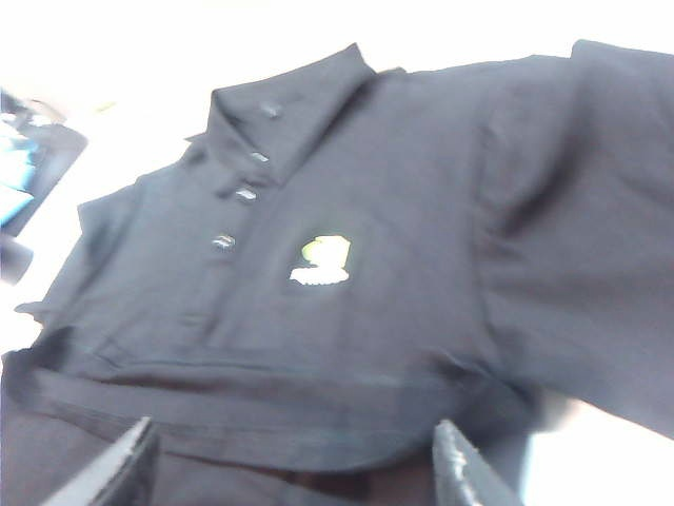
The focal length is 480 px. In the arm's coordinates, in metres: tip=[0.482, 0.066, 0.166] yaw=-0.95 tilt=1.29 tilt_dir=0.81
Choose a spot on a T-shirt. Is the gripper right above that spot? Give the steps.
T-shirt: at (274, 377)
Where the gripper would land: below the image
Error right in the image ≈ -0.120 m
Error up in the image ≈ 0.088 m
Image right, in the arm's axes = (cos(yaw), sin(yaw)) = (cos(-0.95), sin(-0.95)) = (0.582, -0.813)
Image up, in the arm's axes = (-sin(yaw), cos(yaw)) = (0.813, 0.582)
Move = error right × image right + error up × image up = -0.120 × (0.582, -0.813) + 0.088 × (0.813, 0.582) = (0.002, 0.149) m
Goal = tip + move = (0.482, 0.066) + (0.002, 0.149) = (0.484, 0.215) m
Distance to move = √(0.002² + 0.149²) = 0.149 m
Lined up (within 0.02 m)? 0.149 ≥ 0.02, so no
